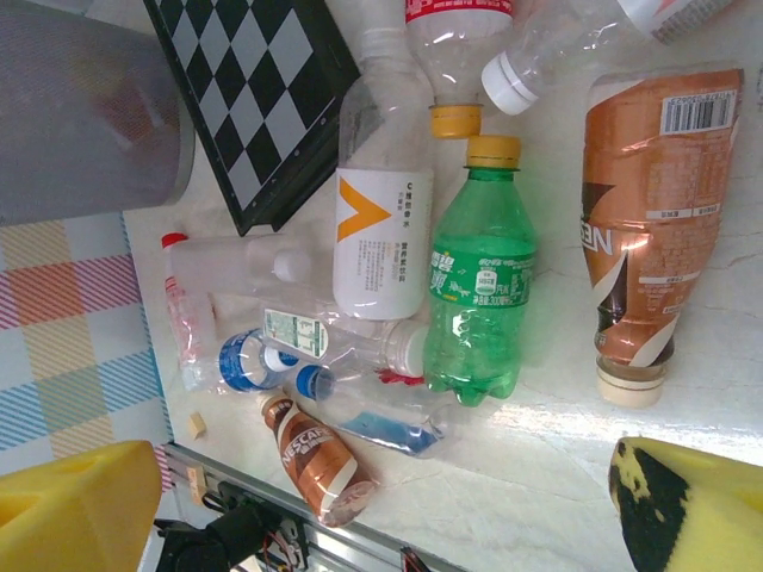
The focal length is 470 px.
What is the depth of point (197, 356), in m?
0.551
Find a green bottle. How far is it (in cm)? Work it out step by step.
Pixel: (479, 298)
Opposite edges: (463, 404), (499, 134)
Apparent span = sqrt((499 - 463)^2 + (404 - 134)^2) = 272 px
Real span ≈ 16.0 cm
Depth = focal length * real span / apparent span = 470 * 16.0 / 272 = 27.6 cm
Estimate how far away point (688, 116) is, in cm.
18.1
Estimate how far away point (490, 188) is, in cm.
26.4
